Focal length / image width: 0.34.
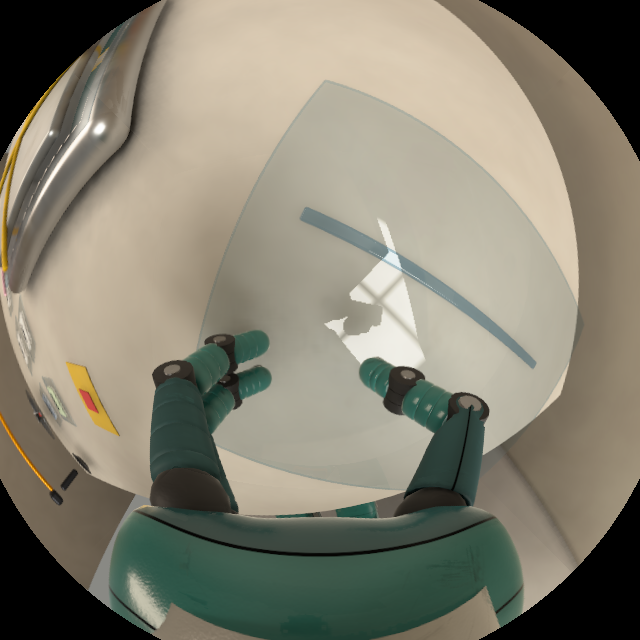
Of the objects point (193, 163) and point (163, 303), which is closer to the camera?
point (193, 163)

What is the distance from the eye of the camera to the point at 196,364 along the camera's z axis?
0.075 m

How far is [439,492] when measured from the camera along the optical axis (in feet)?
0.120

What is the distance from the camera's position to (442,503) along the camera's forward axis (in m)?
0.033

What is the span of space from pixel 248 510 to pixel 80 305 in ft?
1.293

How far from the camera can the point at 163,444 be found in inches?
1.40

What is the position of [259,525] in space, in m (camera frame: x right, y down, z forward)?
(-0.010, 0.035, 0.024)

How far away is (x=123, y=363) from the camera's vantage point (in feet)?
0.538

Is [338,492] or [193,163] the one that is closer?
[193,163]

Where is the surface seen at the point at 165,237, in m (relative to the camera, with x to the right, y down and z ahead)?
(-0.122, -0.065, 0.130)

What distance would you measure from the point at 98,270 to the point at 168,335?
120mm

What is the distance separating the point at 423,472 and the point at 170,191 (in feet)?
0.723

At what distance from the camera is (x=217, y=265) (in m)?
0.139

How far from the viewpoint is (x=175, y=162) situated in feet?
0.367

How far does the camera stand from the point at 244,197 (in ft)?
0.411

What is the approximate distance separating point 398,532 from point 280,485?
0.884 ft

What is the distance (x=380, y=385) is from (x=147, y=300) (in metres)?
0.192

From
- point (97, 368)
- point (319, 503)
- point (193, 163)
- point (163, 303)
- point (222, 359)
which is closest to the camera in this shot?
point (222, 359)

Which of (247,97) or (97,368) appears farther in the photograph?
(97,368)

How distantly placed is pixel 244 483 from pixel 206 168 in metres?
0.346

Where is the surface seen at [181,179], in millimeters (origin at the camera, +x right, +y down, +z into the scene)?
(-107, -109, 117)

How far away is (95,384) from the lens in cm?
17.6

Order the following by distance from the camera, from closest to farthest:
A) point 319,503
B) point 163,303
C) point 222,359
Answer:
point 222,359, point 163,303, point 319,503
